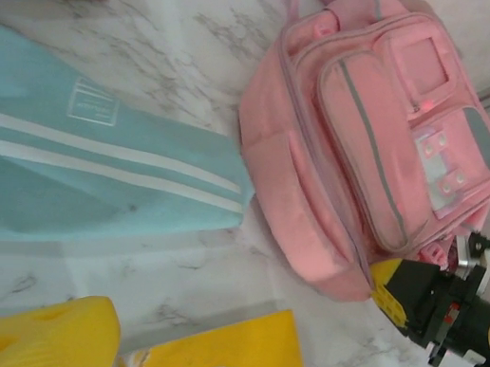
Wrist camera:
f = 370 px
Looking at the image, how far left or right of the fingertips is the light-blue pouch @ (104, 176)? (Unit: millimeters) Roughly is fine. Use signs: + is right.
-107
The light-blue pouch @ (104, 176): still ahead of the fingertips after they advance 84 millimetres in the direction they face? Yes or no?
Yes
